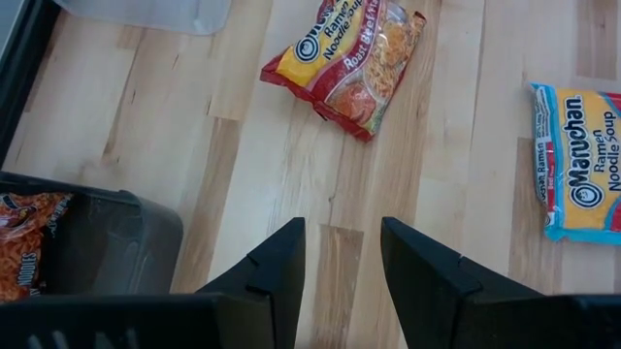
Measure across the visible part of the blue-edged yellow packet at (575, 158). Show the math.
Actual span ≈ 13.2 cm
Opposite edges: (575, 90), (575, 240)
Span in pixels = 240 - 90 = 150 px
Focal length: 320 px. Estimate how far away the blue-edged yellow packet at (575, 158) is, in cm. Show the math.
Depth = focal length × actual span / span in pixels = 320 × 13.2 / 150 = 28.2 cm
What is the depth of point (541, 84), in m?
0.29
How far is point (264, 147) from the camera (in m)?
0.30
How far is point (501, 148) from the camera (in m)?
0.30
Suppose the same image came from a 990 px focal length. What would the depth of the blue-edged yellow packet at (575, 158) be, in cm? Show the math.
Depth = focal length × actual span / span in pixels = 990 × 13.2 / 150 = 87.1 cm
